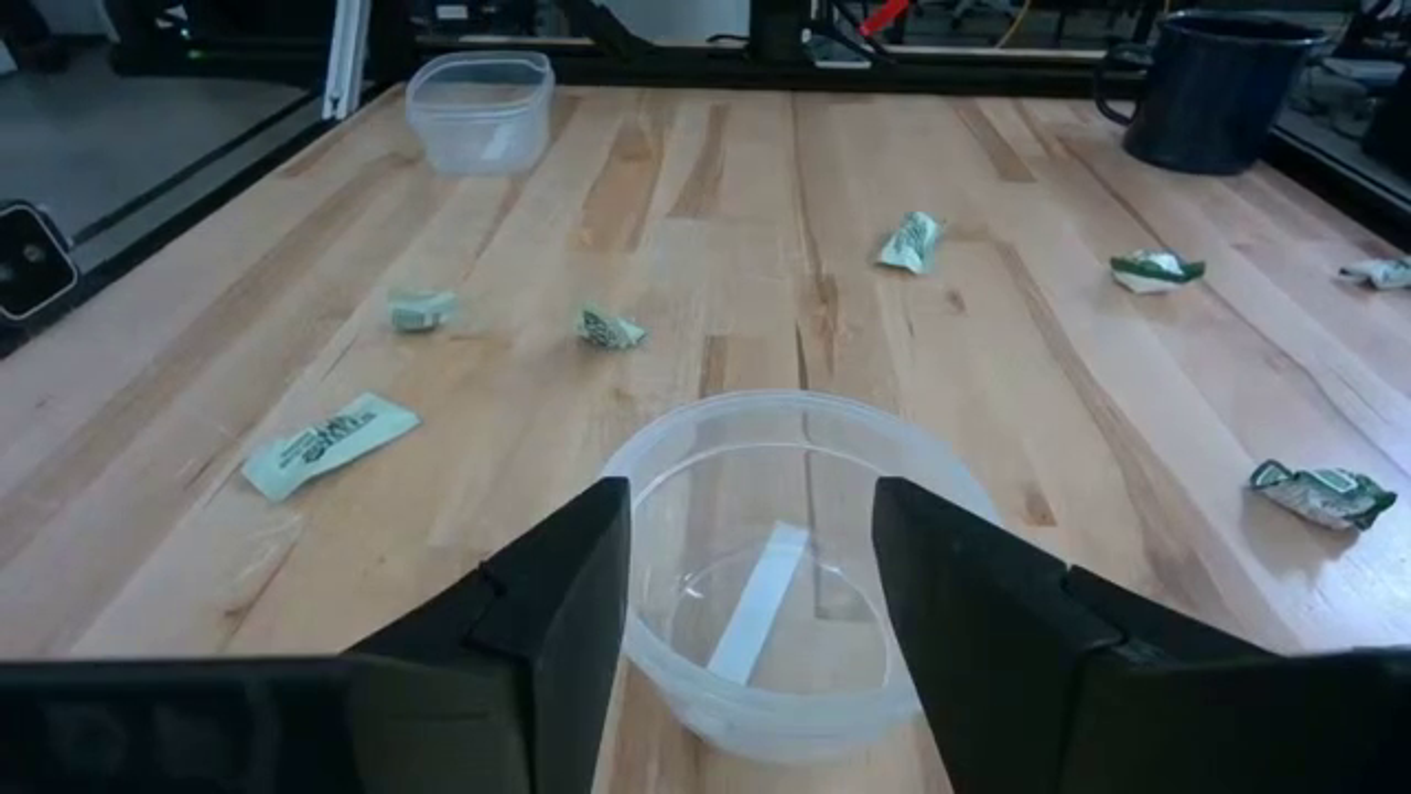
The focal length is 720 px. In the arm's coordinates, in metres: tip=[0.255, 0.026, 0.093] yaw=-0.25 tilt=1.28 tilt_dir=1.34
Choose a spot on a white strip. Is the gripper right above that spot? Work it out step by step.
White strip: at (755, 601)
Going straight down, the gripper lands: below the image
Offset right in the image ~ 0.001 m
Offset up in the image ~ 0.067 m
Image right, in the arm's axes = (cos(yaw), sin(yaw)) = (cos(-0.25), sin(-0.25)) = (0.969, -0.247)
Image up, in the arm's axes = (-sin(yaw), cos(yaw)) = (0.247, 0.969)
Move = offset right * image right + offset up * image up = 0.001 * (0.969, -0.247) + 0.067 * (0.247, 0.969) = (0.018, 0.065) m
New position = tip + move = (0.255, 0.026) + (0.018, 0.065) = (0.273, 0.091) m
Length of the move = sqrt(0.018**2 + 0.065**2) = 0.067 m
Lined up (within 0.02 m)? 0.067 >= 0.02, so no
